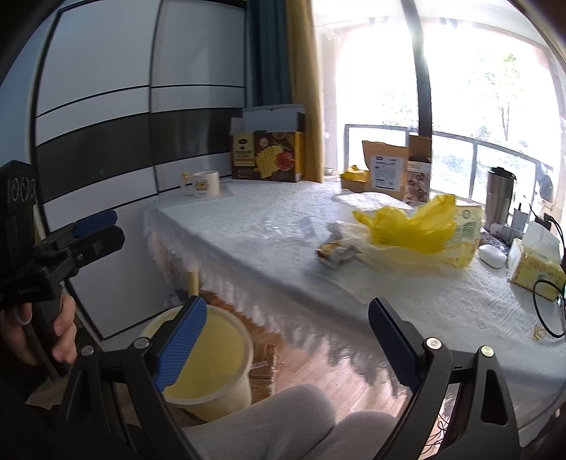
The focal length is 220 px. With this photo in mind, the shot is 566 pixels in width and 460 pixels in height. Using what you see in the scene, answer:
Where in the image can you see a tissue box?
(534, 269)

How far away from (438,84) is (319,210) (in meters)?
2.242

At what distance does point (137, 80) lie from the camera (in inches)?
22.35

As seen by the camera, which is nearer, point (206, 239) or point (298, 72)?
point (206, 239)

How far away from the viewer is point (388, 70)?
1.643 meters

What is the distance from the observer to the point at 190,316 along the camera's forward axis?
9.3 cm

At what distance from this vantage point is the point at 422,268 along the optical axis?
277 millimetres

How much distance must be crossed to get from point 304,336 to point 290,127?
78.6cm

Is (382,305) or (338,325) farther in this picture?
(338,325)

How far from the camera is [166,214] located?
56.9 cm

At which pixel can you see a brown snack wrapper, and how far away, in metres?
(336, 251), 0.286 metres

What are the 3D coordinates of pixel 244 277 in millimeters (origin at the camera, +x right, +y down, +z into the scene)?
(-64, 63, 330)

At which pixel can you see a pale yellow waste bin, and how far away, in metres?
(212, 357), 0.366 metres

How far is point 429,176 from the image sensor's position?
0.521 m

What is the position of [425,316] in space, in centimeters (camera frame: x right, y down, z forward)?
(15.5, 8.8, 19.4)

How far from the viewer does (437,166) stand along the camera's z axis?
1.776 metres

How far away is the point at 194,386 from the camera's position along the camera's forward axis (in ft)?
0.975

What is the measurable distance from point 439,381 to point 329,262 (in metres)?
0.235

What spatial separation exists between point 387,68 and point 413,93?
400mm

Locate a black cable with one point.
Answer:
(534,300)

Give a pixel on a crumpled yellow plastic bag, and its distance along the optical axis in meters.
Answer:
(414, 226), 0.245 meters

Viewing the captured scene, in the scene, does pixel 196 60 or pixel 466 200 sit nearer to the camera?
pixel 196 60
